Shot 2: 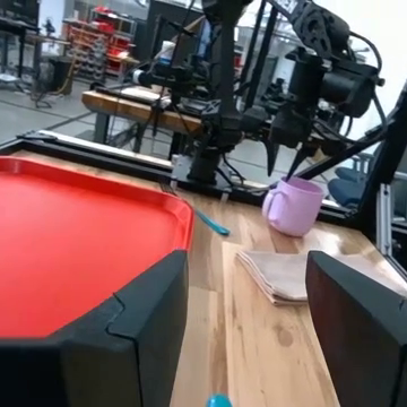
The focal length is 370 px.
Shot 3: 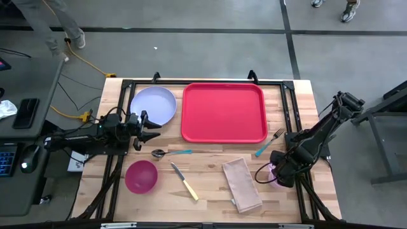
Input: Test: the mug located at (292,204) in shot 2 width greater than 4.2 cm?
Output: yep
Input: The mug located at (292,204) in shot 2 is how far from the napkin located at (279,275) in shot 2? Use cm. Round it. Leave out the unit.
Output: 18
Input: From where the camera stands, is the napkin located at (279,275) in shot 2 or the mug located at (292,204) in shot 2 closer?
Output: napkin
